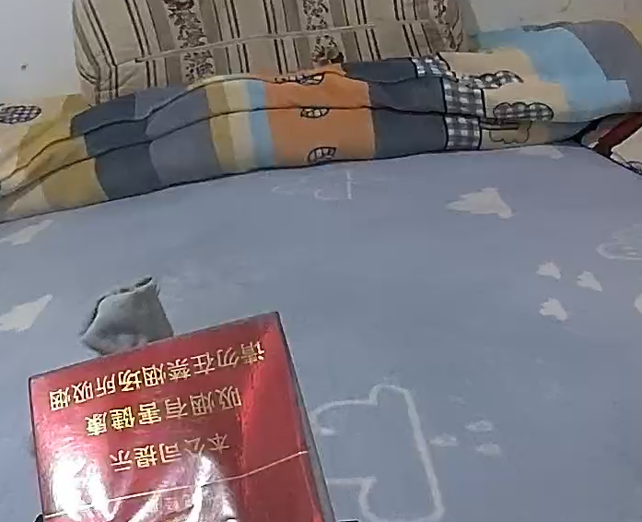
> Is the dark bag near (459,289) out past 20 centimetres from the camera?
There isn't a dark bag in this view.
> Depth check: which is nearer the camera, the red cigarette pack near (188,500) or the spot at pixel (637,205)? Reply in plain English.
Between the spot at pixel (637,205) and the red cigarette pack near (188,500), the nearer to the camera turns out to be the red cigarette pack near (188,500).
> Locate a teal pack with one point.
I can't find the teal pack in this picture.
